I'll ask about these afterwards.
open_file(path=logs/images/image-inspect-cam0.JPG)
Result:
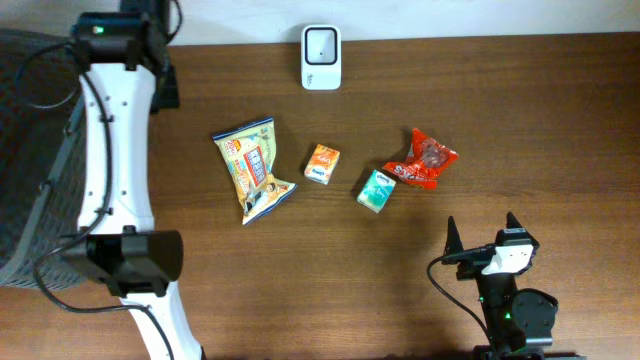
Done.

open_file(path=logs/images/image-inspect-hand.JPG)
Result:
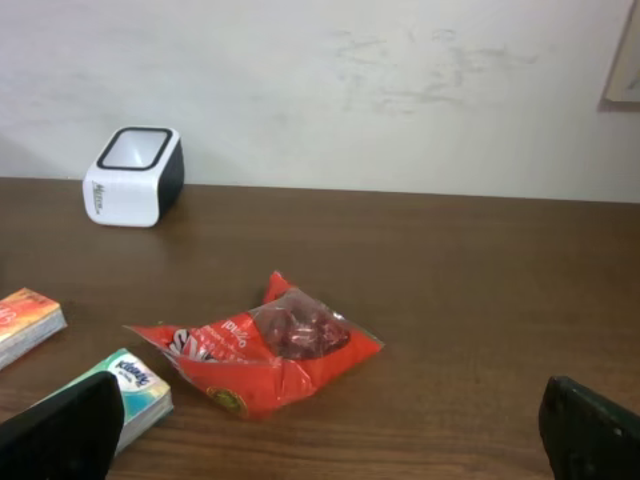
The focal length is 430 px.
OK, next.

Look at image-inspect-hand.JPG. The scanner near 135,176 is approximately 12.9 cm in width.
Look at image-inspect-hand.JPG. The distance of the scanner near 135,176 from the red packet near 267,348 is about 30.7 cm.
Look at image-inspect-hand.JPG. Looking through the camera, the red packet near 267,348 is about 30.6 cm away.
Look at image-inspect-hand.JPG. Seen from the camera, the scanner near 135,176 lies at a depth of 50.2 cm.
